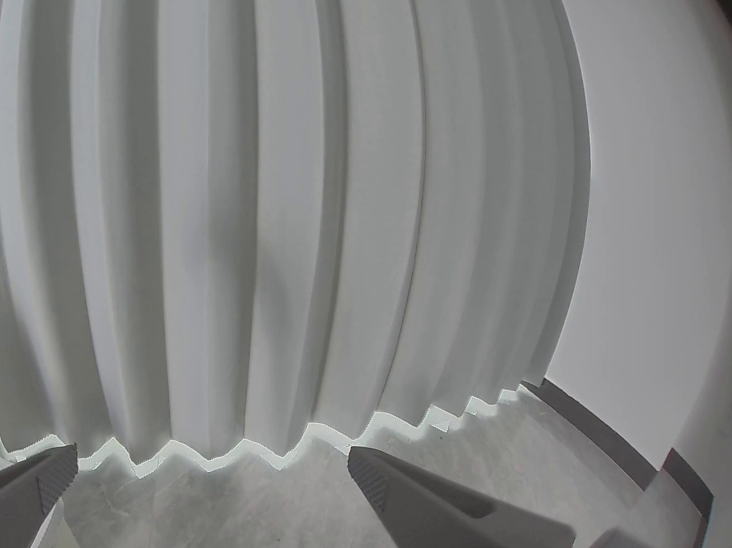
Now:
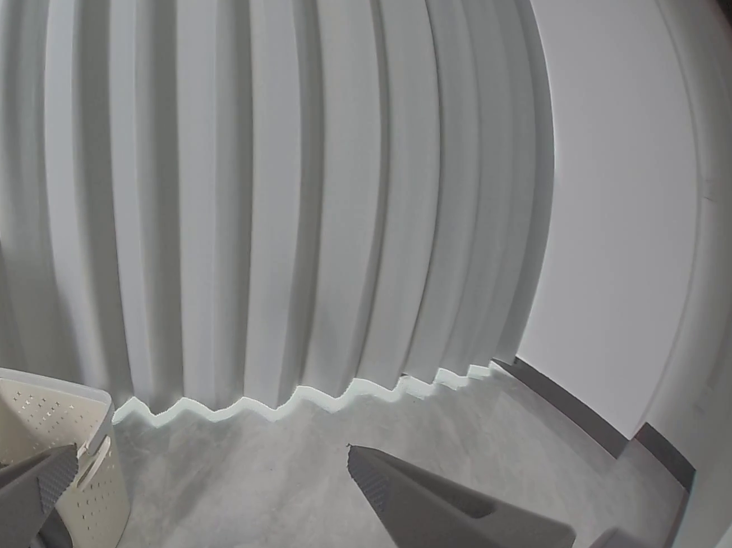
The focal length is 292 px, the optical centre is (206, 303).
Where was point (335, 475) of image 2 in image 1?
[356, 544]
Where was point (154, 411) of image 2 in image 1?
[136, 459]
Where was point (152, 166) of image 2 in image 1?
[122, 152]
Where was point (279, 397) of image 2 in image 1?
[288, 442]
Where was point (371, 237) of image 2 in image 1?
[409, 248]
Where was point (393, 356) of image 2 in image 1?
[422, 387]
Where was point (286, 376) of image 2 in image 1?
[298, 417]
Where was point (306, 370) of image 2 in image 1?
[320, 404]
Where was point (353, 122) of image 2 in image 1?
[386, 101]
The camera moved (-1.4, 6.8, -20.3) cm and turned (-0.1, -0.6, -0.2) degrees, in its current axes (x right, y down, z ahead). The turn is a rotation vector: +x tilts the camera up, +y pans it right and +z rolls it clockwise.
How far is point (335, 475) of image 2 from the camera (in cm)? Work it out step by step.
In image 1: (356, 544)
Lens distortion: too large to triangulate
Depth by eye ≈ 69.8 cm
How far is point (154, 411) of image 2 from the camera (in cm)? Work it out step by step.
In image 1: (136, 459)
Lens distortion: too large to triangulate
Depth by eye ≈ 95.1 cm
